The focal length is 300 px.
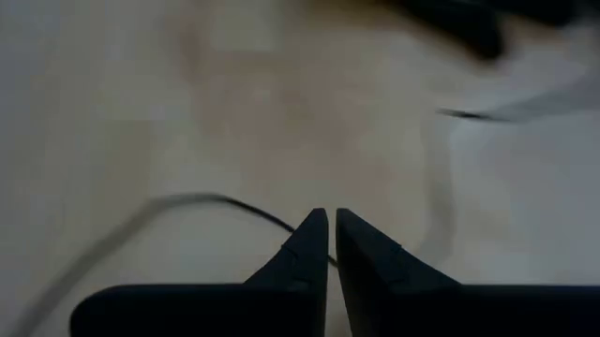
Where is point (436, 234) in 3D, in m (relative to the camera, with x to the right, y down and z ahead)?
(0.073, 0.035, 0.165)

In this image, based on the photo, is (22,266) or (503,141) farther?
(503,141)

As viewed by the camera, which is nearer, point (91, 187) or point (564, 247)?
point (91, 187)

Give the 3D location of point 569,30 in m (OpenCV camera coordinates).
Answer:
(0.232, -0.121, 0.262)

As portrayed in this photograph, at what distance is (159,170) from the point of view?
0.497 ft

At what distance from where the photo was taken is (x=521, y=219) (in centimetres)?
17.8

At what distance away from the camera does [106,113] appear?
158mm

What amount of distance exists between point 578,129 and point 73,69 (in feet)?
1.084

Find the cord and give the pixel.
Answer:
(202, 198)

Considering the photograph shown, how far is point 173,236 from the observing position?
141 millimetres

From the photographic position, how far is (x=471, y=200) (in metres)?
0.177

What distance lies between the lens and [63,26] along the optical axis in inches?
6.86

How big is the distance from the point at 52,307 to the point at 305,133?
5.46 inches

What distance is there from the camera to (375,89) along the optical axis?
197 mm

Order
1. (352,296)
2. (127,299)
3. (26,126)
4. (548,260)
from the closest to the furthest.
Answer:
1. (127,299)
2. (352,296)
3. (26,126)
4. (548,260)

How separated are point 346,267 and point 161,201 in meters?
0.100

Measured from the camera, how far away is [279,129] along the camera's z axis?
0.567ft

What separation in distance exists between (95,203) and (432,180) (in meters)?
0.177
